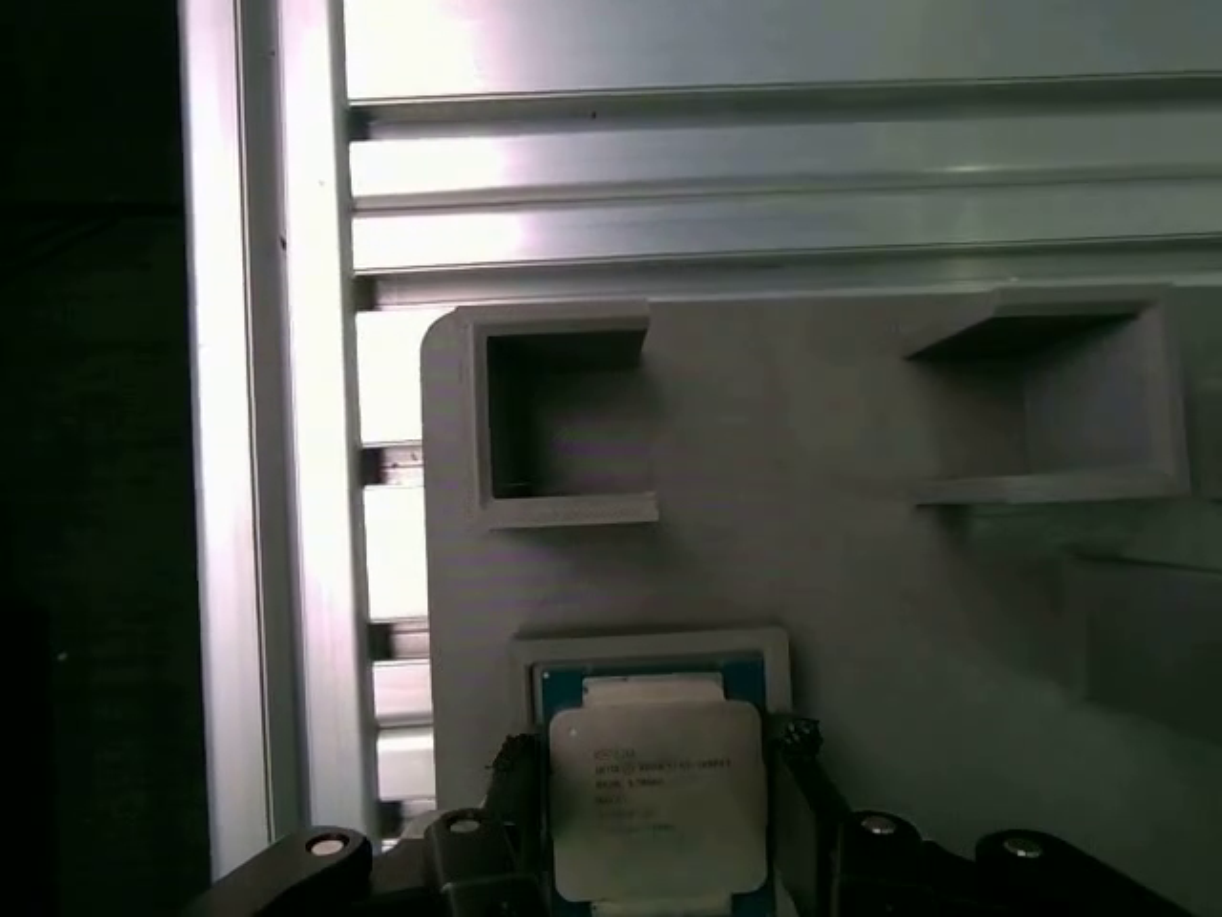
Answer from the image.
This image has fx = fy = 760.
Before I do anything, I need to know how wide the grey fixture block at (1058, 377) is.
4.6 centimeters

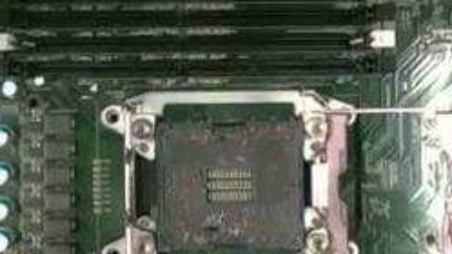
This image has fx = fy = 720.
Before I do anything, I need to know how wide the square cpu socket at (231, 180) is.
5.8 centimeters

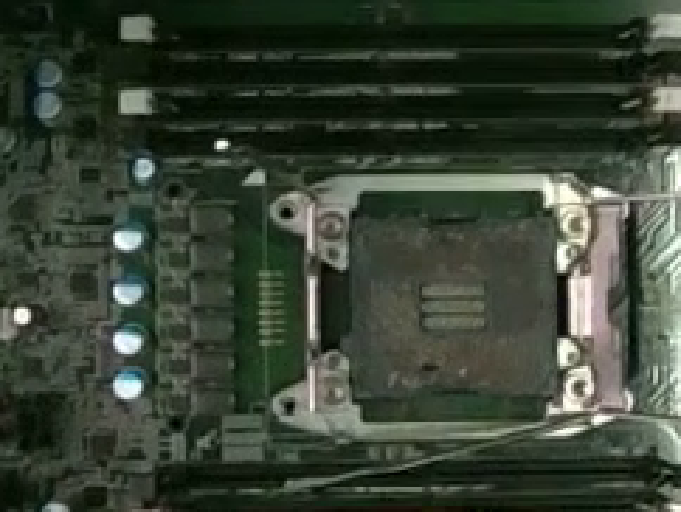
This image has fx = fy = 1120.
Before I do anything, I need to know how wide the CPU socket is.
9.2 centimeters

